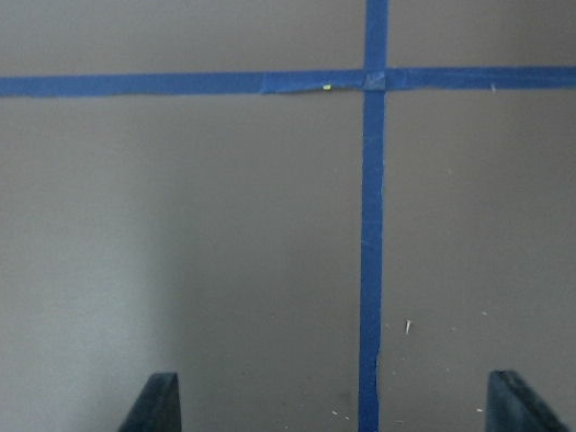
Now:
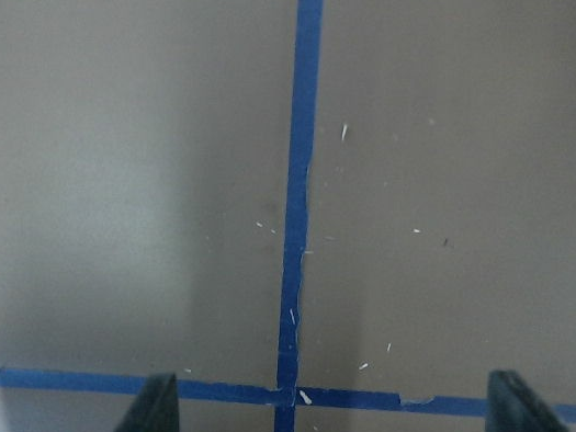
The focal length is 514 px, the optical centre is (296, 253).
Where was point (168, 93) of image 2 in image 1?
[249, 302]
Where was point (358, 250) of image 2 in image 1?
[426, 430]
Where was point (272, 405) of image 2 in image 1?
out of view
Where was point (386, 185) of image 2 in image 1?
[448, 371]
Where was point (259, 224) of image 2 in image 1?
[333, 411]
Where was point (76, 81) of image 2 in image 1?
[167, 296]
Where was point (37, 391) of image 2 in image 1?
out of view
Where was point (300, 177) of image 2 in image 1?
[369, 368]
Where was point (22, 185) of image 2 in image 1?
[115, 388]
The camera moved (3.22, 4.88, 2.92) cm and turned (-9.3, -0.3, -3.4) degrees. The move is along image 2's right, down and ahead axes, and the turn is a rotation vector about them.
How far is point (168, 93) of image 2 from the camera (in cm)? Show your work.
Match in image 1: (249, 302)
Lens distortion: small
With the camera's turn undone = (249, 302) rotated by (9.3, 0.3, 3.4) degrees = (251, 216)
Disparity in y = 216 - 93 = 123 px
Pixels from centre = 216 - 253 = -37 px
Depth = (focal length · move down - pixels from centre · move ahead) / disparity = (514 · 4.88 - (-37) · 2.92) / 123 = (2508.32 - (-108.04)) / 123 = 2616.36 / 123 = 21.3 cm
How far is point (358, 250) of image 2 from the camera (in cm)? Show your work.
Match in image 1: (426, 430)
Lens distortion: small
With the camera's turn undone = (426, 430) rotated by (9.3, 0.3, 3.4) degrees = (415, 348)
Disparity in y = 348 - 250 = 98 px
Pixels from centre = 348 - 253 = 95 px
Depth = (focal length · move down - pixels from centre · move ahead) / disparity = (514 · 4.88 - 95 · 2.92) / 98 = (2508.32 - 277.4) / 98 = 2230.92 / 98 = 22.8 cm
